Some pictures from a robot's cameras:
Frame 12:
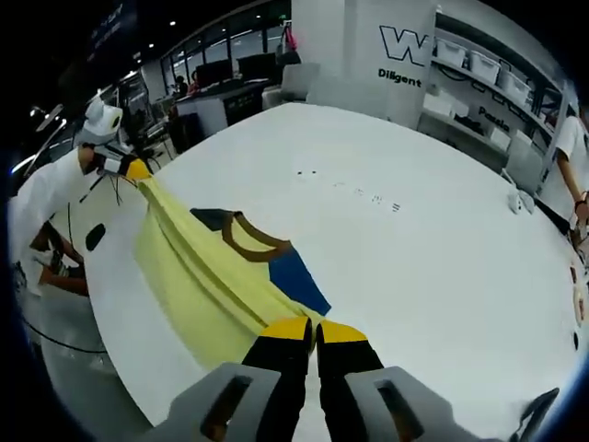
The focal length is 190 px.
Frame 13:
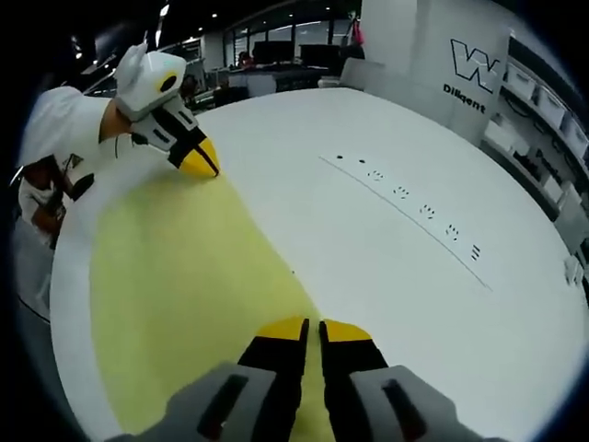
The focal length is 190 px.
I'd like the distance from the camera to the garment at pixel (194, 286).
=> about 13 centimetres
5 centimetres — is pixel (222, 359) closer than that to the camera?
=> no
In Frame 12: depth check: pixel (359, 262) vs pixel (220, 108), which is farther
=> pixel (220, 108)
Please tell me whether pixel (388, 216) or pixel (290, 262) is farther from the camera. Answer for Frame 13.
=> pixel (388, 216)
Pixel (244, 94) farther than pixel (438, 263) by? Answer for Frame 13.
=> about 169 centimetres
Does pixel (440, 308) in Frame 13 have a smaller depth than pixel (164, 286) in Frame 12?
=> yes
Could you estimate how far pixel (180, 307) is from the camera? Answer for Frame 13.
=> about 12 centimetres
